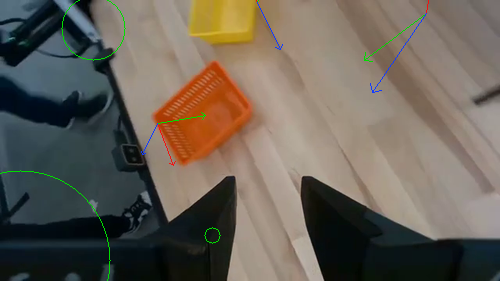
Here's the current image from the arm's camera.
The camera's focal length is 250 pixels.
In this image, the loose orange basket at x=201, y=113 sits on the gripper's left.
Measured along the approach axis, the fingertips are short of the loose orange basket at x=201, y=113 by 0.37 meters.
